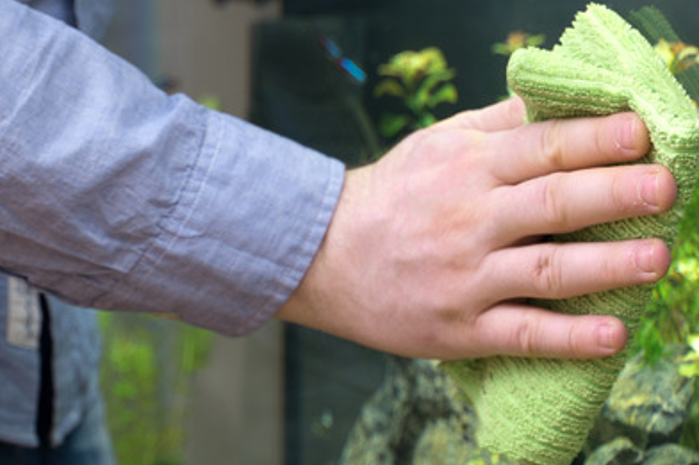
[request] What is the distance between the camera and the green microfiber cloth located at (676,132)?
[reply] It's about 28.5in away.
